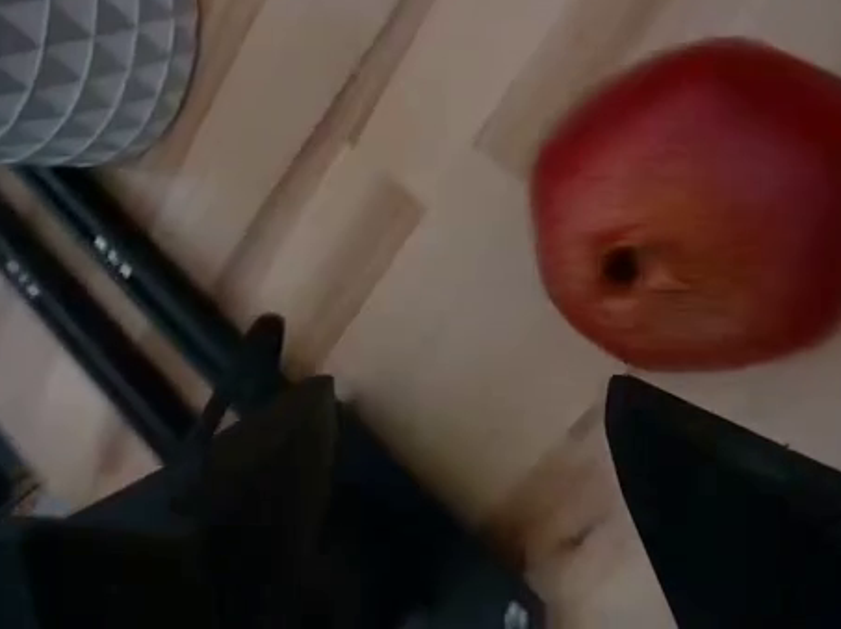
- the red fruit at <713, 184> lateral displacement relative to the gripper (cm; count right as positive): +5.8
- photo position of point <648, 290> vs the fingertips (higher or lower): higher
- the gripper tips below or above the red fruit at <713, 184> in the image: below
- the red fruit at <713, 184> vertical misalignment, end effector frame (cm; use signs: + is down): -3.3
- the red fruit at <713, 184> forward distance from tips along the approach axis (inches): 1.8
